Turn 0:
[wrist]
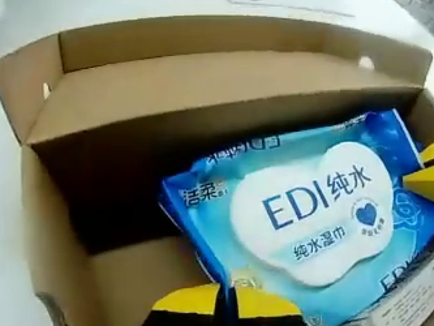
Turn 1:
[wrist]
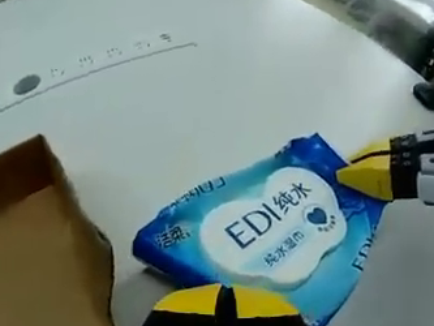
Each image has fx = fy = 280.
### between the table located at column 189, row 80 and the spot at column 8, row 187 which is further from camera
table located at column 189, row 80

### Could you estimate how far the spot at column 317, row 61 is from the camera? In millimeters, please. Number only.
401

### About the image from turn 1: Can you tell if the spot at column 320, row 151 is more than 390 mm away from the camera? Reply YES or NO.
NO

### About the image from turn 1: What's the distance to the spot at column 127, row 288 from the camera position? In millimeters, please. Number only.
166

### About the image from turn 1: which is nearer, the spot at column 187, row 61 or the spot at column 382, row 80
spot at column 187, row 61

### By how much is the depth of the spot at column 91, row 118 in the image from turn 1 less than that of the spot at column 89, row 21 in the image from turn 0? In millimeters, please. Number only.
43

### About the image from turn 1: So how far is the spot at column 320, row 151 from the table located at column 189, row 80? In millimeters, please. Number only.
180

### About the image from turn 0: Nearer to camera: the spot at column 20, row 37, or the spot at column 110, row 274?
spot at column 110, row 274

